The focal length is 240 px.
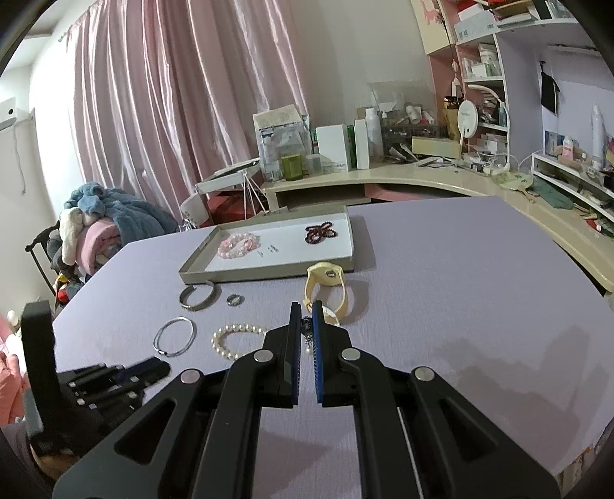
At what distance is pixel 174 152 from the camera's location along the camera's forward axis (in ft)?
3.536

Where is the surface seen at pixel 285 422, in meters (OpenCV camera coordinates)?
(-0.019, 0.154, 0.170)

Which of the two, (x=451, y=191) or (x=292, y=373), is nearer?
(x=292, y=373)

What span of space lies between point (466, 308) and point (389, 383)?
24.2cm

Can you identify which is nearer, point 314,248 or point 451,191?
point 314,248

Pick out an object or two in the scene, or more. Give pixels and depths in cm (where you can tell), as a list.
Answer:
- dangling pearl earring [307,338]
- curved desk [384,179]: 76.2 cm

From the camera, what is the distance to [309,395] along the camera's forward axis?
19.1 cm

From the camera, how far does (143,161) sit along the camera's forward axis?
1099 millimetres

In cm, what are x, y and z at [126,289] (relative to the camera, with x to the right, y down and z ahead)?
(-40.1, 9.0, 41.2)

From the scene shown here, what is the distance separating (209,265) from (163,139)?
1064 millimetres

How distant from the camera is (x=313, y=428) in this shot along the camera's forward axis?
0.161 meters

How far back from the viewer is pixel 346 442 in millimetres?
144

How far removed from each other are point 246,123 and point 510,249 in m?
1.206

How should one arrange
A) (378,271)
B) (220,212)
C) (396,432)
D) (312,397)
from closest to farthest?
1. (396,432)
2. (312,397)
3. (378,271)
4. (220,212)

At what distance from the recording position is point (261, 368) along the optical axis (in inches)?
2.73

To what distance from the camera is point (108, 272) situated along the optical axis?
0.513 meters

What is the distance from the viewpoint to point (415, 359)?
19.8 cm

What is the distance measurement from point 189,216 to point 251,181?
0.901ft
